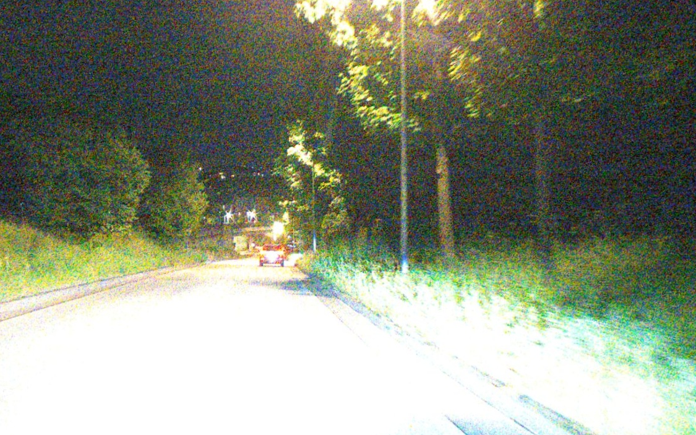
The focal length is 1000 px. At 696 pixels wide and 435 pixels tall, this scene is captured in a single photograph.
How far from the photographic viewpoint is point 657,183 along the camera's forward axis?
2896 centimetres

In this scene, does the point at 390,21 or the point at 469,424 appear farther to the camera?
the point at 390,21

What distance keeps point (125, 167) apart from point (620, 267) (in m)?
29.5

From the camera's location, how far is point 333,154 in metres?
36.3

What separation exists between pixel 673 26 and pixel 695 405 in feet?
55.5

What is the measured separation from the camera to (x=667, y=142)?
2423cm

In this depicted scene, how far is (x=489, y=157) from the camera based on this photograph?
132 feet

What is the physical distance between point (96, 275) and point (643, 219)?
1725 cm

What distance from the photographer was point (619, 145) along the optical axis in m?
30.9

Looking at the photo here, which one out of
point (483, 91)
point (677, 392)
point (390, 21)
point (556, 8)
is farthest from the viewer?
point (390, 21)

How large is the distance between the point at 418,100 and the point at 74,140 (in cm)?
2011

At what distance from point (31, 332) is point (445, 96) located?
12.4m

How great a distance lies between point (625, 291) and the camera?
44.0 ft

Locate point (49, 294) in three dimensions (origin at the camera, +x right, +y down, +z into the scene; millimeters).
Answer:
(-7602, 1859, 24892)

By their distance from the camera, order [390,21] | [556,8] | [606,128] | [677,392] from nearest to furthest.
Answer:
[677,392], [556,8], [390,21], [606,128]

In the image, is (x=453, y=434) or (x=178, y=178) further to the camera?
(x=178, y=178)

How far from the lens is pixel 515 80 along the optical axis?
16.9 meters

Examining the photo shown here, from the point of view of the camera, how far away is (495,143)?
123ft

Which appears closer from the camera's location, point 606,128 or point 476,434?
point 476,434

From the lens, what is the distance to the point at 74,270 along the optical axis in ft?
98.5

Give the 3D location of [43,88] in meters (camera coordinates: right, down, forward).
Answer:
(-13.18, -5.33, 42.51)

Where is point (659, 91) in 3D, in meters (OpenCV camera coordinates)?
(6.32, -2.43, 20.96)

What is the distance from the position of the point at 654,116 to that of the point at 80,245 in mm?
26480
